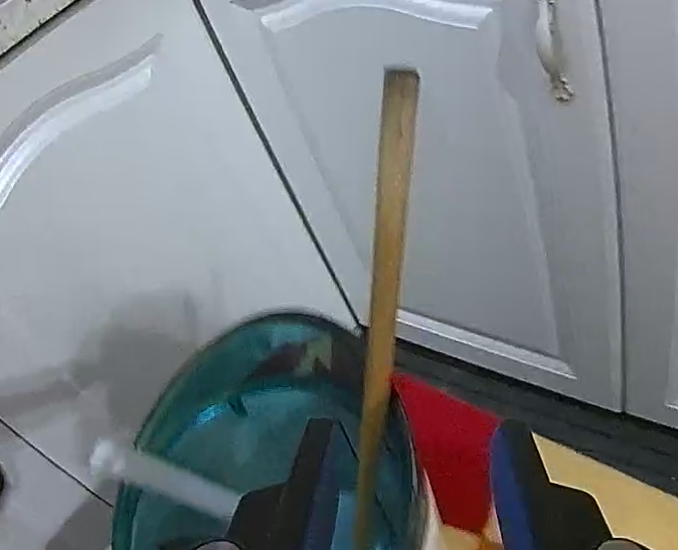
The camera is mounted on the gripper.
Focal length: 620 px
Measure how far point x=334, y=367 and point x=577, y=464 are from each other. (Unit: centimeters)
14.9cm.
Measure how far point x=196, y=461 and point x=560, y=297 are from each other. (Unit: centimeters)
51.6cm.
Measure how far point x=313, y=75 and point x=204, y=385 are from each other. (Unit: centimeters)
47.1cm.
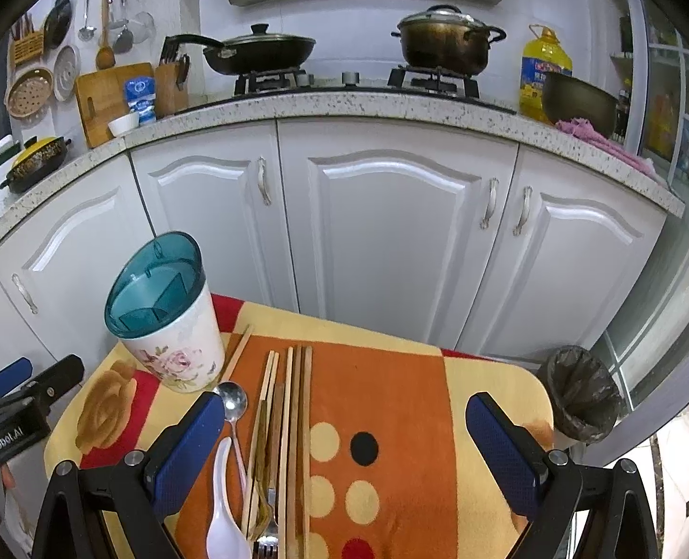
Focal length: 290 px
Measure how far point x=432, y=385 and point x=353, y=205 are from each other. (Unit: centimeters)
38.9cm.
Measure how far point x=167, y=184 and point x=447, y=292 are from each other. (Unit: centimeters)
74.0cm.
Measure how far point x=464, y=244 and point x=168, y=236 are from each other. (Unit: centimeters)
52.0cm.
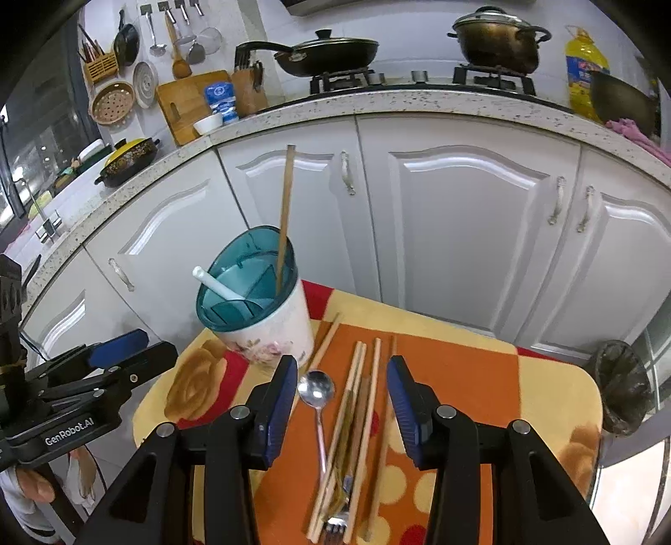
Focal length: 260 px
Measure how far point x=523, y=470 and point x=373, y=187 are from each other. (Unit: centimeters)
56.1cm.
Measure how far point x=370, y=414 and point x=467, y=110 are from each other. (Unit: centimeters)
46.2cm.
Measure how far point x=182, y=212 and point x=252, y=144 are from each other. (Unit: centimeters)
26.3cm.
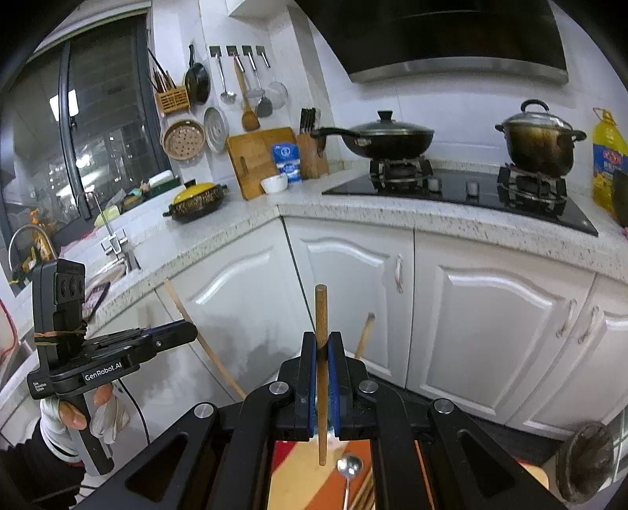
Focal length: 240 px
Measure how far point x=176, y=417 and point x=172, y=399 are from each other. (Unit: centimeters)
8.6cm.
Measure how far point x=256, y=408 and point x=265, y=121 are from each other. (Unit: centimeters)
117.1cm.
Measure how far point x=369, y=130 and point x=381, y=101 are from each other. (Unit: centimeters)
44.3cm.
